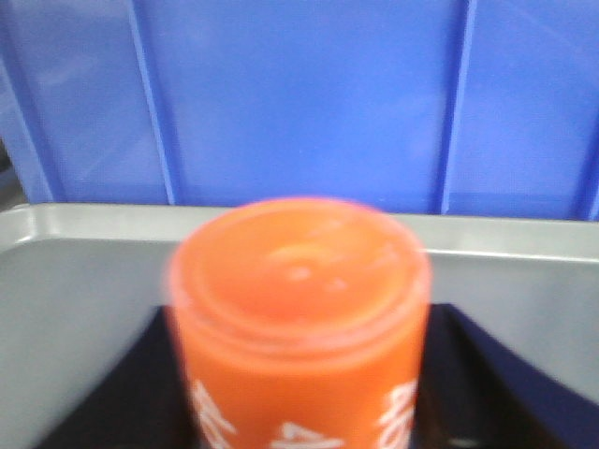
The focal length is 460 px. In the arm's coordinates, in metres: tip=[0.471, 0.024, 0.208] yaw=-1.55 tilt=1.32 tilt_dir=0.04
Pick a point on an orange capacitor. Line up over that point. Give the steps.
Orange capacitor: at (299, 310)
Spot straight below the gripper: (300, 324)
Error right in the image ≈ 0.001 m
Error up in the image ≈ -0.030 m, after correcting for the viewing angle (in raw pixels, the point is above the landing spot)
Image right, in the arm's axes = (cos(yaw), sin(yaw)) = (cos(-1.55), sin(-1.55)) = (0.021, -1.000)
Image up, in the arm's axes = (-sin(yaw), cos(yaw)) = (1.000, 0.021)
Move = error right * image right + error up * image up = 0.001 * (0.021, -1.000) + (-0.030) * (1.000, 0.021) = (-0.030, -0.002) m
Target = tip + move = (0.471, 0.024) + (-0.030, -0.002) = (0.441, 0.022) m
Length of the move = sqrt((-0.030)^2 + (-0.002)^2) = 0.030 m
Already lined up (within 0.02 m)? 0.030 >= 0.02, so no
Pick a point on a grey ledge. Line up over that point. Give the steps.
Grey ledge: at (85, 271)
Spot straight below the gripper: (300, 324)
Error right in the image ≈ -0.103 m
Error up in the image ≈ 0.082 m
Image right, in the arm's axes = (cos(yaw), sin(yaw)) = (cos(-1.55), sin(-1.55)) = (0.021, -1.000)
Image up, in the arm's axes = (-sin(yaw), cos(yaw)) = (1.000, 0.021)
Move = error right * image right + error up * image up = -0.103 * (0.021, -1.000) + 0.082 * (1.000, 0.021) = (0.080, 0.105) m
Target = tip + move = (0.471, 0.024) + (0.080, 0.105) = (0.551, 0.129) m
Length of the move = sqrt(0.080^2 + 0.105^2) = 0.132 m
Already lined up (within 0.02 m)? 0.132 >= 0.02, so no
